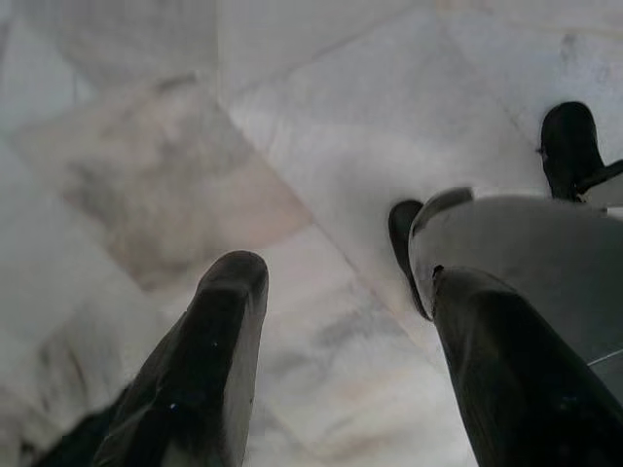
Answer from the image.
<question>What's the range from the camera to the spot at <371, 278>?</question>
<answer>64.3 centimetres</answer>
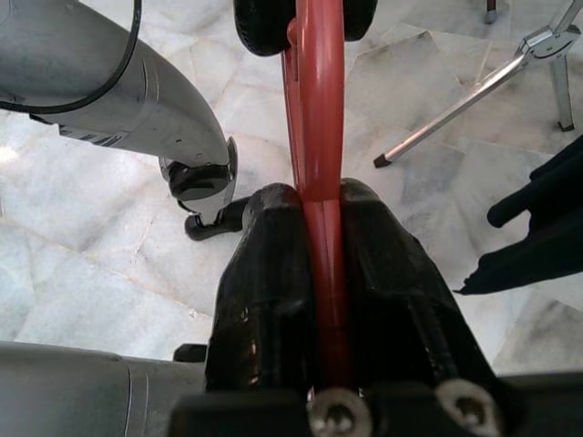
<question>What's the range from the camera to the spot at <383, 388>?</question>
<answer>6.4 centimetres</answer>
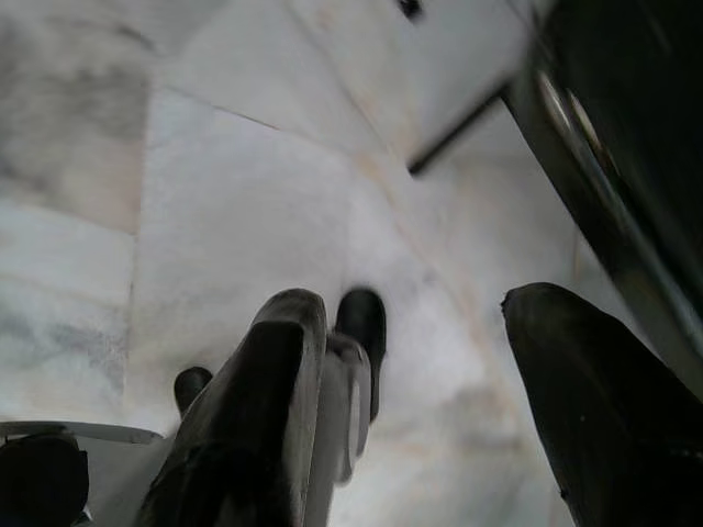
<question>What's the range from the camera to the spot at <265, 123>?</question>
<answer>67.6 centimetres</answer>
